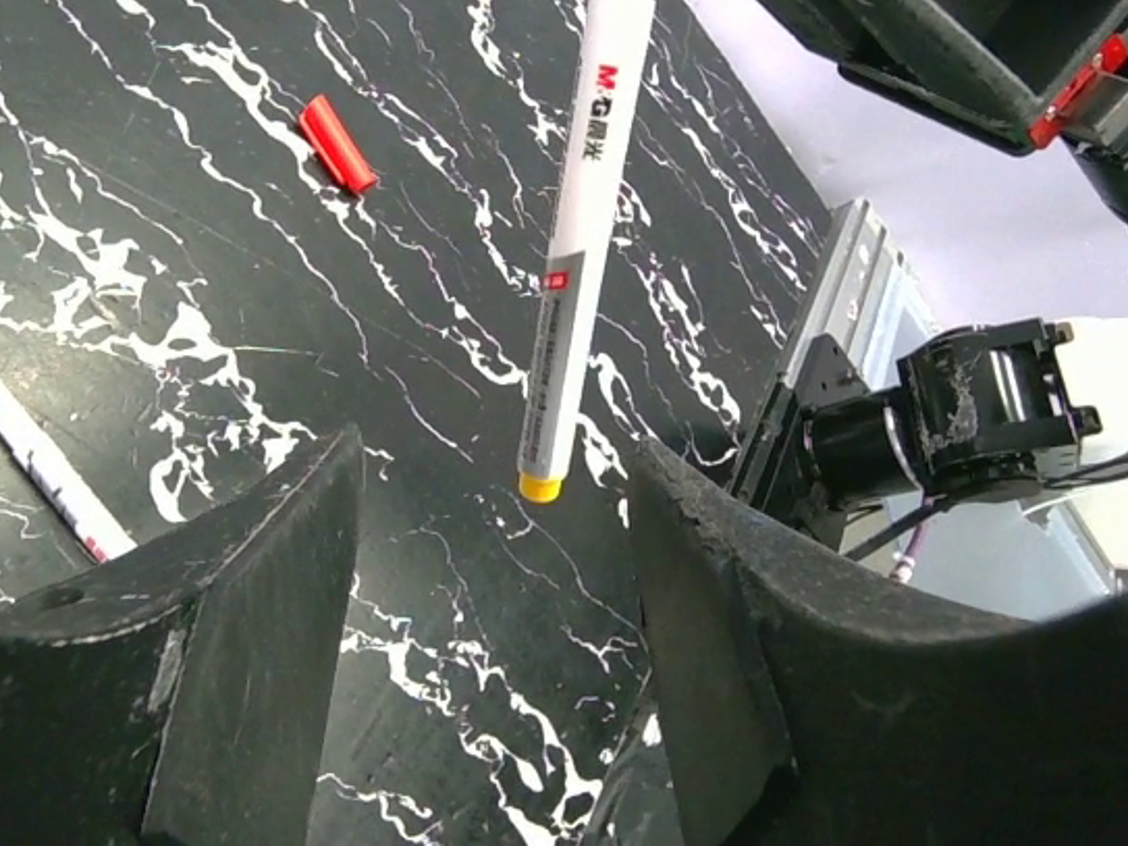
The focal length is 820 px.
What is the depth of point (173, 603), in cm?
7.4
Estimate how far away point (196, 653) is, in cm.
7.3
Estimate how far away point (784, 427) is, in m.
0.495
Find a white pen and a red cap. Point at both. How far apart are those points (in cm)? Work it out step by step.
White pen: at (32, 445), depth ≈ 22.9 cm
Red cap: at (318, 119), depth ≈ 33.4 cm
Offset in the image plane ≈ 13.5 cm
Depth offset = 33.4 − 22.9 = 10.5 cm
Total distance = √(offset in the image plane² + depth offset²) = √(13.5² + 10.5²) = 17.1 cm
